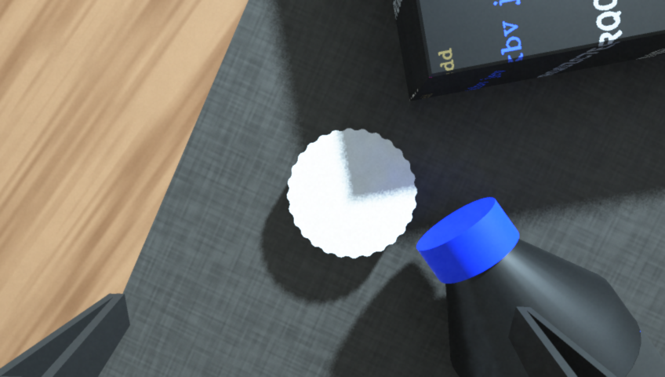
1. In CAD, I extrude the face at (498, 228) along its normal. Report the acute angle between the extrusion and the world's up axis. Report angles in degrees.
34°
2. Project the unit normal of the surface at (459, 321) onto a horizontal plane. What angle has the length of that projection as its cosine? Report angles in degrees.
19°
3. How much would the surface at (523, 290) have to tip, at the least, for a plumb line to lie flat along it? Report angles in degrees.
59°
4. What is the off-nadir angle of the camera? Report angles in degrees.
3°
